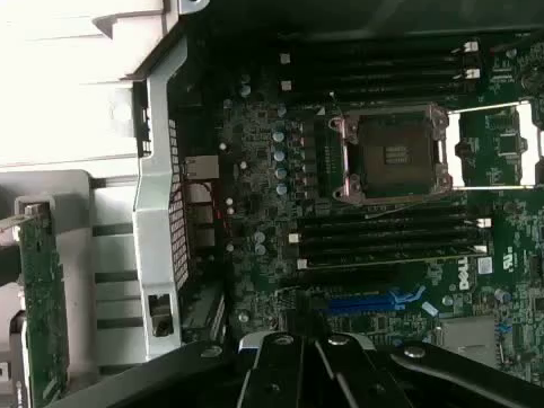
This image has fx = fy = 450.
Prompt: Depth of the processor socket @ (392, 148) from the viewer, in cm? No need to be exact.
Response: 35 cm

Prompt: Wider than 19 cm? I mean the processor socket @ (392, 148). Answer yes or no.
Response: no

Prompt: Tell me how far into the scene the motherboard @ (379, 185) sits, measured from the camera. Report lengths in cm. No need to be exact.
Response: 35 cm

